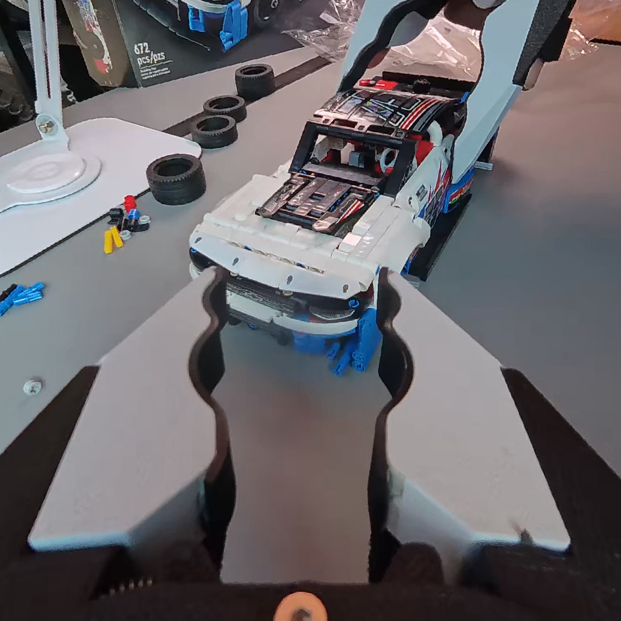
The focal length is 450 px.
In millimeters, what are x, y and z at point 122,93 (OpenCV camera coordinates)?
(-222, -255, 527)

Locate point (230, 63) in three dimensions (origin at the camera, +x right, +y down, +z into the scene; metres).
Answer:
(-0.103, -0.315, 0.576)

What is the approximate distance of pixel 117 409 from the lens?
0.268ft

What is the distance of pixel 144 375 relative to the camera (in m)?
0.090

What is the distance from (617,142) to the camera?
1.257 feet

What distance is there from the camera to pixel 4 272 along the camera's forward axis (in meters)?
0.295

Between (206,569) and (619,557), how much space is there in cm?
5.5

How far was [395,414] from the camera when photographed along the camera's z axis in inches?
3.22

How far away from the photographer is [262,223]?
0.771 feet

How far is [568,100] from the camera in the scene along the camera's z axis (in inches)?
17.61

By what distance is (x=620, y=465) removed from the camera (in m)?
0.189

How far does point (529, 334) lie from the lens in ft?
0.792

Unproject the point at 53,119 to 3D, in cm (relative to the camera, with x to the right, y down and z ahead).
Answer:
(-23.7, -17.6, 41.1)
